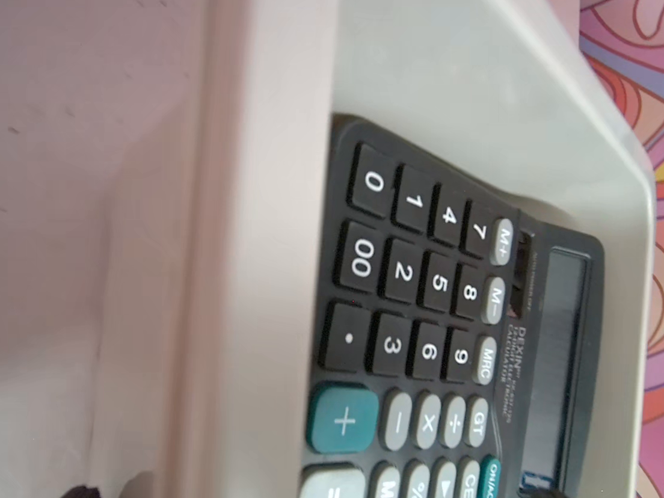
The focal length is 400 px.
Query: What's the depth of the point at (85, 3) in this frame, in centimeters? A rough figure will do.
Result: 16 centimeters
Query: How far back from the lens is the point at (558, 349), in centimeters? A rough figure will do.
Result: 19 centimeters
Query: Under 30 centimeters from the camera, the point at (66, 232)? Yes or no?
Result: Yes
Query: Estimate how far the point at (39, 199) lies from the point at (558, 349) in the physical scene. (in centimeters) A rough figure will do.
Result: 23 centimeters
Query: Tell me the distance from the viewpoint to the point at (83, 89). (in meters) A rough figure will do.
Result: 0.16 meters
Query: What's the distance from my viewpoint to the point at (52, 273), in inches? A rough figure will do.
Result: 6 inches
